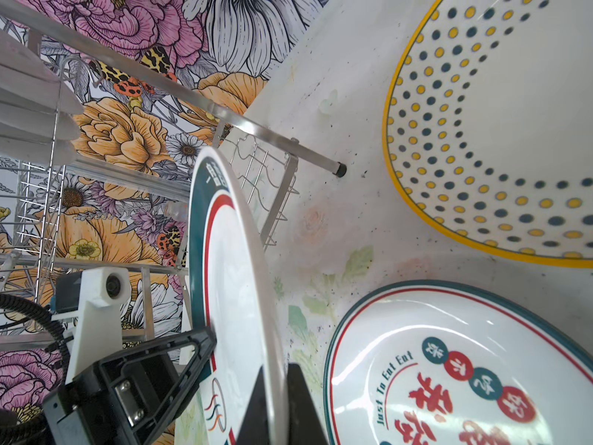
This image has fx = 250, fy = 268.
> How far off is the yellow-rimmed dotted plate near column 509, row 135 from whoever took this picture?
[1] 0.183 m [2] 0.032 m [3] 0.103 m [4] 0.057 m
[1] 0.183 m
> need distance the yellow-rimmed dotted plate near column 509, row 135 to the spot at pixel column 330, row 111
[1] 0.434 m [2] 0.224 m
[2] 0.224 m
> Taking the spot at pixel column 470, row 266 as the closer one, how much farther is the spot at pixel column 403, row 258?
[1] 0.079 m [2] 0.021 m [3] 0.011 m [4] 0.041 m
[4] 0.041 m
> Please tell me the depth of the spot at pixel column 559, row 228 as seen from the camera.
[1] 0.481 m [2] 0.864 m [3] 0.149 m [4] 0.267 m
[3] 0.149 m
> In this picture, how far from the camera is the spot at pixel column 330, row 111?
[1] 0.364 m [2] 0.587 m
[1] 0.364 m
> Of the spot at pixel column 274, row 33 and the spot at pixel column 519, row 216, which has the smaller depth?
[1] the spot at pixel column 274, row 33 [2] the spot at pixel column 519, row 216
[2] the spot at pixel column 519, row 216
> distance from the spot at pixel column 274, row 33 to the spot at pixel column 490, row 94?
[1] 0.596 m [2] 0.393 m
[2] 0.393 m
